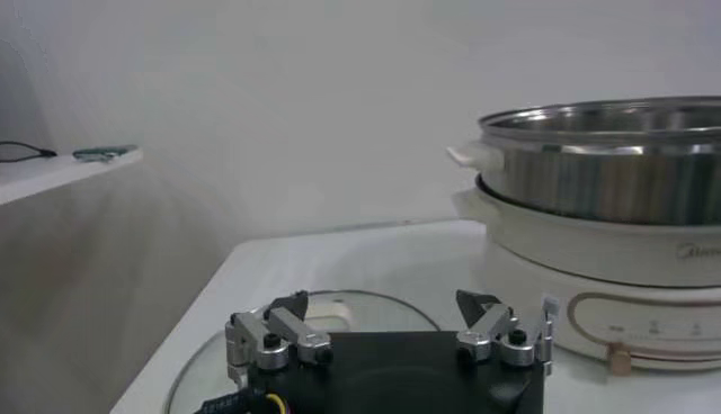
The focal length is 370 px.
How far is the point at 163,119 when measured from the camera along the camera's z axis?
672 mm

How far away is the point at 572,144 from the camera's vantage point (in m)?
0.293

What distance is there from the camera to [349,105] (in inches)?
26.28

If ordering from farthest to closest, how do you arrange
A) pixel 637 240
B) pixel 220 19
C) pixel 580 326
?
pixel 220 19, pixel 580 326, pixel 637 240

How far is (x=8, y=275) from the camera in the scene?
2.484ft

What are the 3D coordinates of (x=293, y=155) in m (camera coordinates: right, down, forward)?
(-0.133, -0.103, 0.696)

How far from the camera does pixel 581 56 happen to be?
64.3cm

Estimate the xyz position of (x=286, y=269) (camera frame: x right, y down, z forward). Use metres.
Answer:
(-0.126, 0.095, 0.601)

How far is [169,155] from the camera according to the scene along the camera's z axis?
2.269 feet

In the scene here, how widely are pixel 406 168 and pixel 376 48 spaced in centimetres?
21.8

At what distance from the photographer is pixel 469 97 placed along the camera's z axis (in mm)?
665

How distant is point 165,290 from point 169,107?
0.381m

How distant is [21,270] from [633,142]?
1.041 m

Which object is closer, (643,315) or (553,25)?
(643,315)

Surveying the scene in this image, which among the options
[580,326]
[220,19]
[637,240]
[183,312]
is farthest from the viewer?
[183,312]

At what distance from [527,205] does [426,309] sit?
0.192 m

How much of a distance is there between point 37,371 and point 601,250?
3.700 feet

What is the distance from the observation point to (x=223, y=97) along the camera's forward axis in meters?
0.661

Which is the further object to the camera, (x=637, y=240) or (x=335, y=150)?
(x=335, y=150)

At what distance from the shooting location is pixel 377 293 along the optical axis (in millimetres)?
510

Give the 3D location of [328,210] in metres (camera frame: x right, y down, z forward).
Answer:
(-0.070, 0.001, 0.731)

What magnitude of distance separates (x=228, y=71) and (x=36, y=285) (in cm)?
61.1

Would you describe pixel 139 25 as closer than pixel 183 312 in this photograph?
Yes
